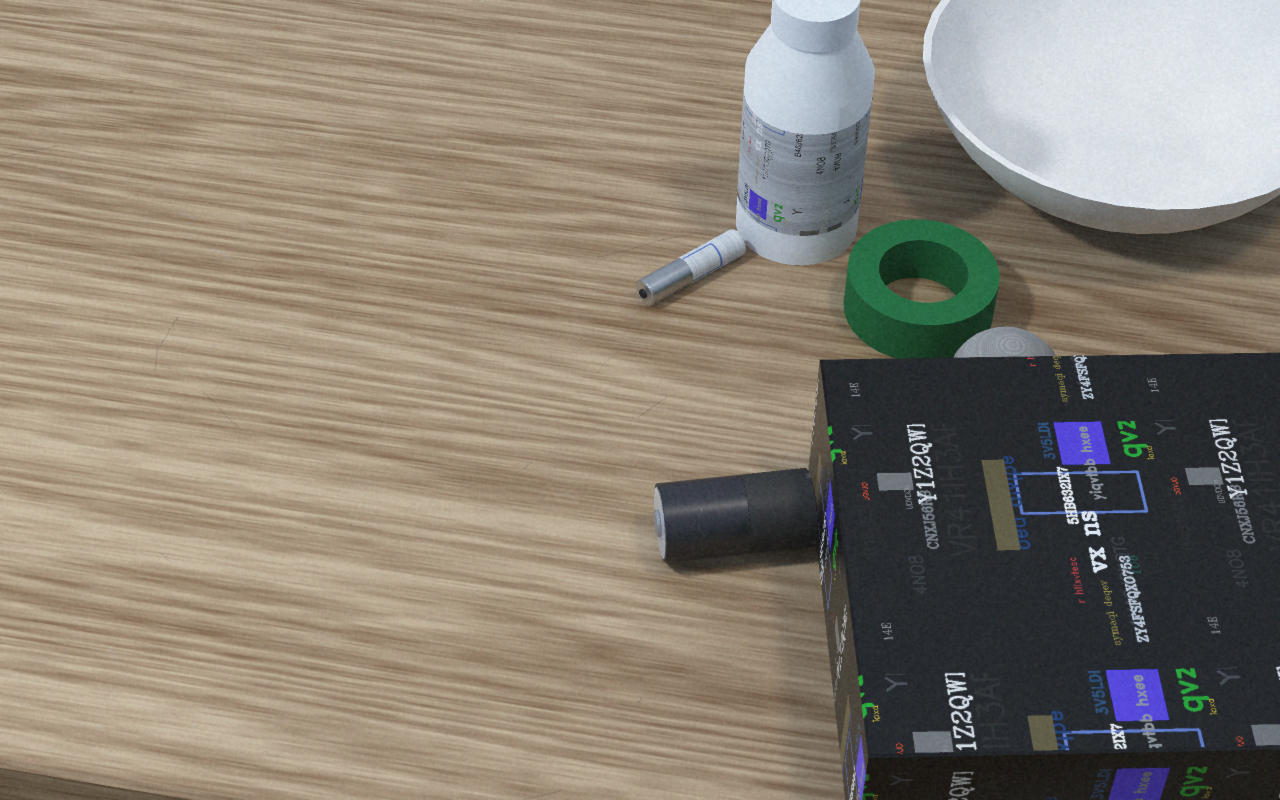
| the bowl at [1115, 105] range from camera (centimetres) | 91.7 |
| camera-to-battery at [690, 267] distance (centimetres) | 84.4 |
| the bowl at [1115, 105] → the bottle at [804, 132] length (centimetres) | 16.9 |
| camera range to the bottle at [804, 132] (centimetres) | 81.2 |
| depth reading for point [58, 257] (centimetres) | 85.6 |
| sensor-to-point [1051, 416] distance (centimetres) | 73.4 |
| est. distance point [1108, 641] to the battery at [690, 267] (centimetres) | 23.7 |
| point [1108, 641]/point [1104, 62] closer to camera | point [1108, 641] |
